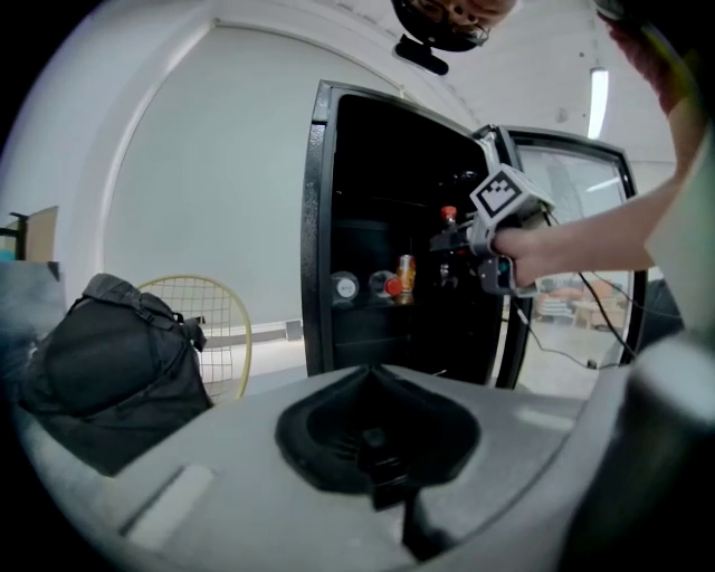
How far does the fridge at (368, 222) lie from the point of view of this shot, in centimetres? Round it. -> About 49 cm
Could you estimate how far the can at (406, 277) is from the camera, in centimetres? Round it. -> About 50 cm
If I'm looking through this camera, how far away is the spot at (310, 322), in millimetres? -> About 190 mm
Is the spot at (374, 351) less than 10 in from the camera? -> No
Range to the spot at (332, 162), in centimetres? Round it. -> About 19 cm
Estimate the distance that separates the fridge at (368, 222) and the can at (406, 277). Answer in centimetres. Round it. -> About 20 cm
